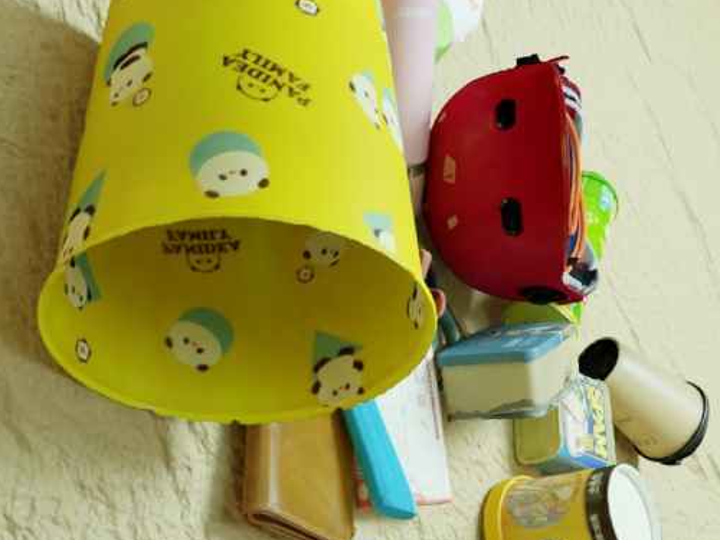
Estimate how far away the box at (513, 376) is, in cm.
109.5
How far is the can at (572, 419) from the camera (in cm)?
121.3
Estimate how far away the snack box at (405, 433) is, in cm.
102.0
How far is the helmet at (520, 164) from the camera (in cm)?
109.8
